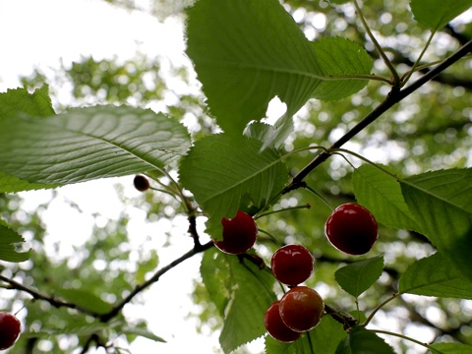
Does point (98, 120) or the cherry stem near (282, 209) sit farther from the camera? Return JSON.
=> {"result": "cherry stem near (282, 209)"}
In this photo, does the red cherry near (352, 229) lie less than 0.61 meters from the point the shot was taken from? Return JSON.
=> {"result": true}
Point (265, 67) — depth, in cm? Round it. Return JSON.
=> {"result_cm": 22}
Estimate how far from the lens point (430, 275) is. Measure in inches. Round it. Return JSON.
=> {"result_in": 11}
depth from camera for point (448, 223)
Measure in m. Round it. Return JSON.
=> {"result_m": 0.23}
